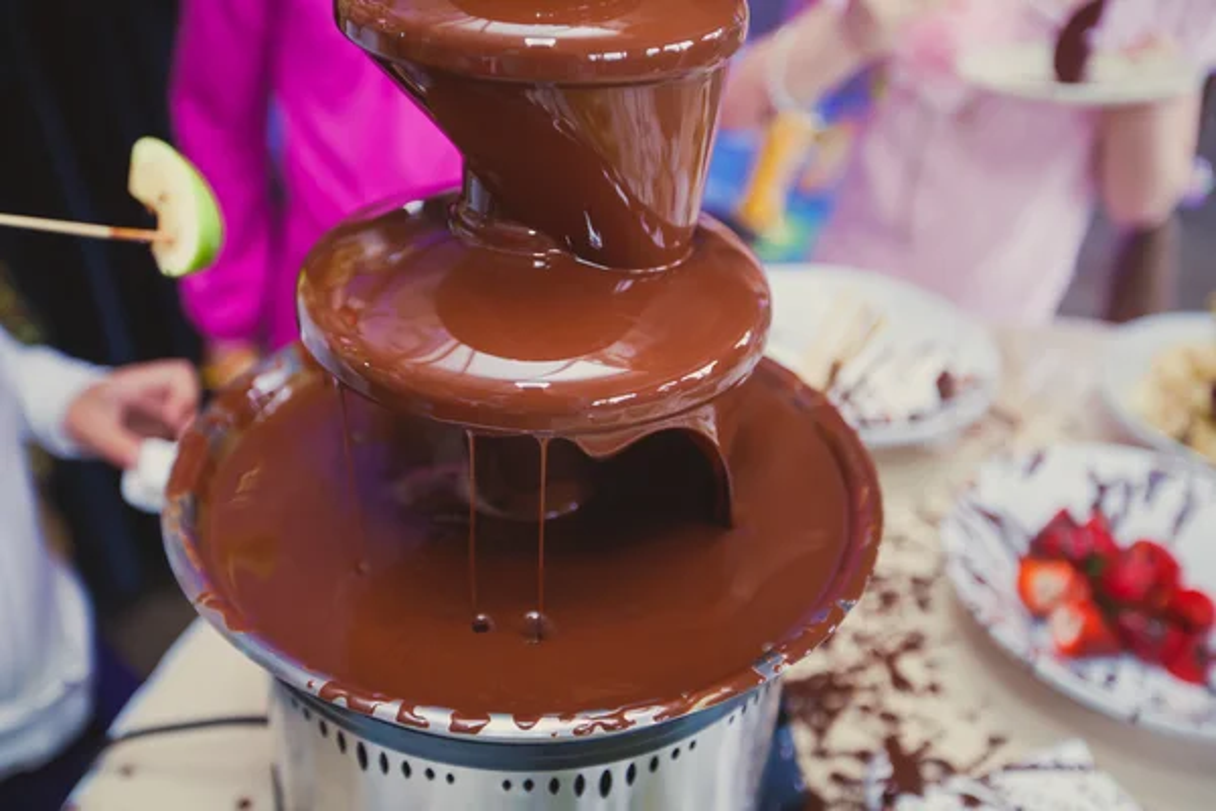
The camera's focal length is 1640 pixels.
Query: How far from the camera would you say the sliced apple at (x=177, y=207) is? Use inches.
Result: 27.4 in
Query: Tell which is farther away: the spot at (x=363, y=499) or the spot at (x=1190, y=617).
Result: The spot at (x=1190, y=617)
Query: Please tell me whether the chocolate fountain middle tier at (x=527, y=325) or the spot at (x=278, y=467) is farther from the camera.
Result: The spot at (x=278, y=467)
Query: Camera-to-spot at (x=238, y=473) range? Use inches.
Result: 30.4 in
